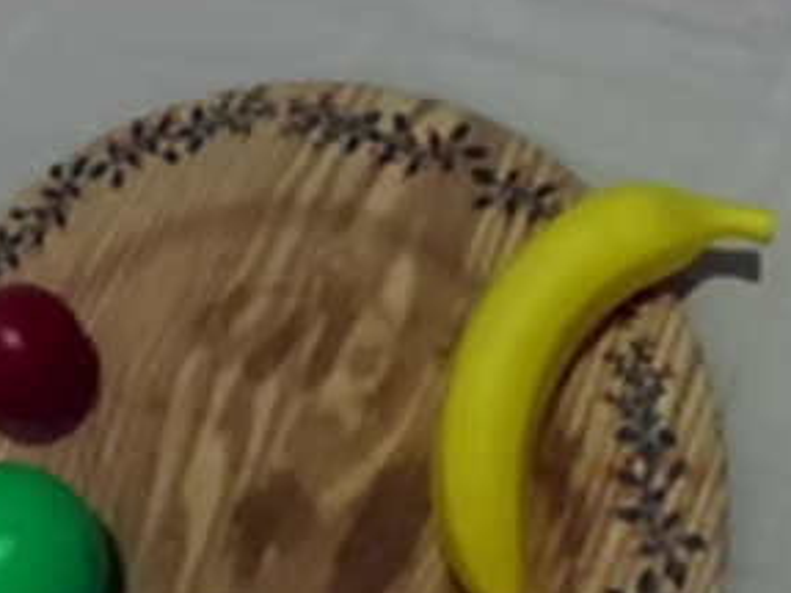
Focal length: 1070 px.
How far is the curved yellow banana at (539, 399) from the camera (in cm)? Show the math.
Actual size ≈ 13.8 cm
Opposite edges: (442, 538), (686, 190)
Apparent size = √((686 - 442)² + (538 - 190)²) = 425 px
Distance = focal length · actual size / apparent size = 1070 · 13.8 / 425 = 34.7 cm
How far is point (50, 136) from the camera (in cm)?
45.0
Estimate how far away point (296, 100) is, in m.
0.406
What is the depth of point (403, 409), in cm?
36.8
